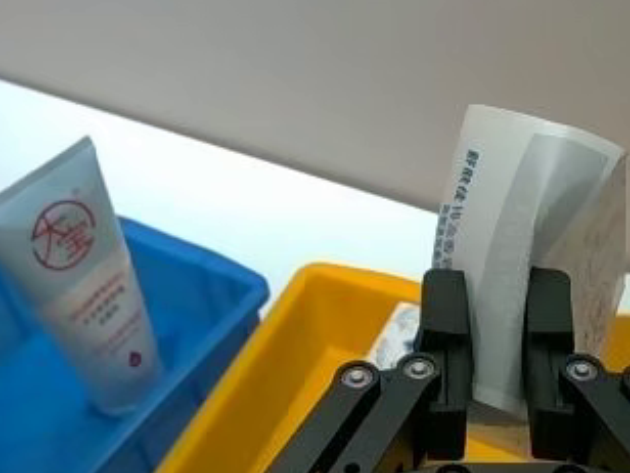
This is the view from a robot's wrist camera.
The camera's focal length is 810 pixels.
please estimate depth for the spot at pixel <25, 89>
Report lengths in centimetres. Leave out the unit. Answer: 84
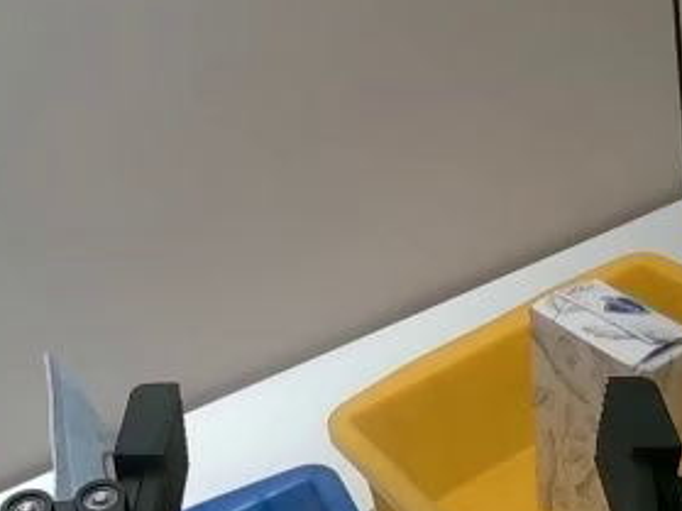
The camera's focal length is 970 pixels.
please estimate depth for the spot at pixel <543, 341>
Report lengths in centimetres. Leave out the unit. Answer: 33
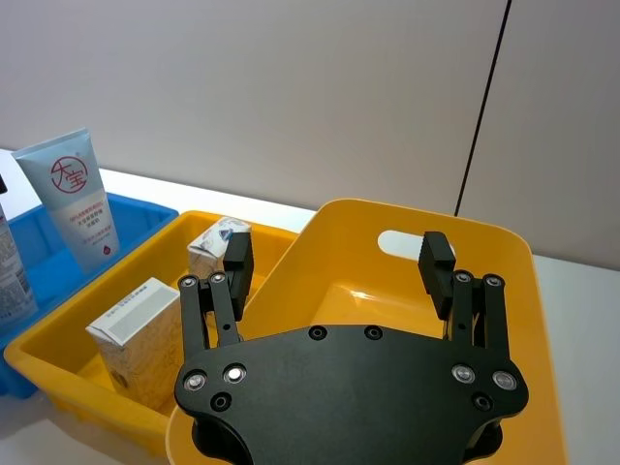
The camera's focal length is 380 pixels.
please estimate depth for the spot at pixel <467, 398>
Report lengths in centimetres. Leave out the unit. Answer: 10
